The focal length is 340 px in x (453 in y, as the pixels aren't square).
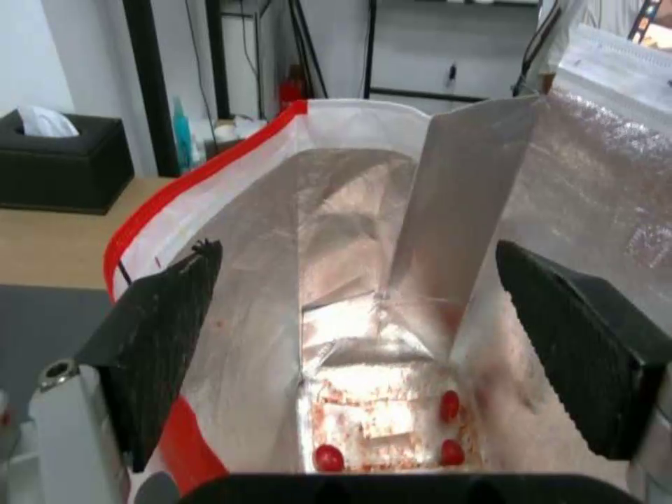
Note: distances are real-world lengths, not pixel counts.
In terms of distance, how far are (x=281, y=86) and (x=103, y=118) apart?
201.6cm

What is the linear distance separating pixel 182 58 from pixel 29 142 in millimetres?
593

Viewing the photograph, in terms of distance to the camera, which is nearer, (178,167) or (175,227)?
(175,227)

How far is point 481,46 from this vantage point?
8.575 ft

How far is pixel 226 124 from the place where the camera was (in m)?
1.211

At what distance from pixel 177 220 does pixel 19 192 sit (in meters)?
0.616

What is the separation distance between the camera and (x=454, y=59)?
2.665 m

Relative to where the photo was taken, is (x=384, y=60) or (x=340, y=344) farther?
(x=384, y=60)

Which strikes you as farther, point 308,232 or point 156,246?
point 308,232

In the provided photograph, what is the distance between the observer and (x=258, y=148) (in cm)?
24.1

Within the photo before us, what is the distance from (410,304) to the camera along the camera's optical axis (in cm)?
39.4

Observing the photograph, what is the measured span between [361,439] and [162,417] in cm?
31.0

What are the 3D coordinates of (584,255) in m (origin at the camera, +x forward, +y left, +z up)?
(0.260, -0.190, -0.002)

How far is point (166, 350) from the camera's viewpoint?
0.290 ft

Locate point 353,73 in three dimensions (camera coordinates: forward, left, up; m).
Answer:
(2.789, -0.131, 1.102)

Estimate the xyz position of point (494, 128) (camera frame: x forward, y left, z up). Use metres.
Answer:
(0.281, -0.130, 0.077)

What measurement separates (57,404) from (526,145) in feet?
1.060

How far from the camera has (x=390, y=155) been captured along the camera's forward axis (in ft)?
0.958

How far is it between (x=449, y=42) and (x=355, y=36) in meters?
0.724

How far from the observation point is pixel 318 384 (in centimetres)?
39.3

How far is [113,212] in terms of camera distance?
0.631 meters

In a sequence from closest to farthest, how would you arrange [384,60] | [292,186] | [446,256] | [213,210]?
[213,210], [292,186], [446,256], [384,60]

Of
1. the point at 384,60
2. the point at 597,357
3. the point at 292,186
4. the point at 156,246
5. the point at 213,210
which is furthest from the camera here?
the point at 384,60
